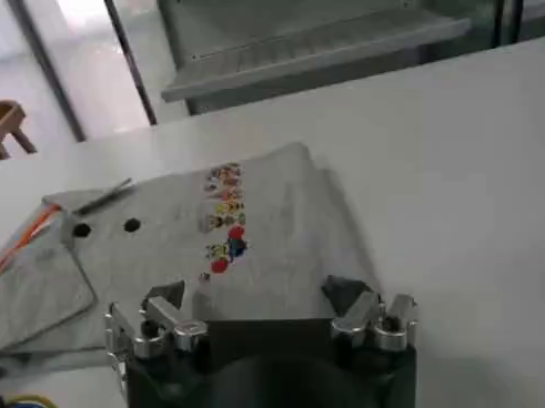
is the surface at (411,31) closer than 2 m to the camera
yes

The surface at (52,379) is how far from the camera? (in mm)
215 mm

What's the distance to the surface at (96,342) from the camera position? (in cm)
22 cm

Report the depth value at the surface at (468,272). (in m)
0.22 m

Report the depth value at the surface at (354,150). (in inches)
15 in

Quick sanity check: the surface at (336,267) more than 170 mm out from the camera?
yes

